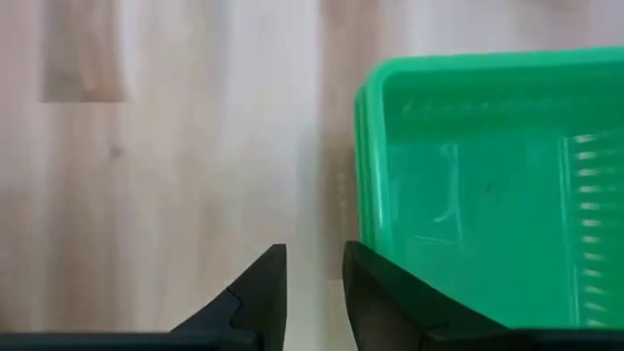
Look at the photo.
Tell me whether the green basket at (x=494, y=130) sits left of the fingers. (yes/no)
No
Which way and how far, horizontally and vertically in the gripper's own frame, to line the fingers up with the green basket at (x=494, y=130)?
Go 0.088m to the right and 0.027m up.
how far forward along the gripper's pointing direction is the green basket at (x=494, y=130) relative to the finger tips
About 0.067m, forward only.
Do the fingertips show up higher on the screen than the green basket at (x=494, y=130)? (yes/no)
No.
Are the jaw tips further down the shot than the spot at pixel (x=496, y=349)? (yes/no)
No.
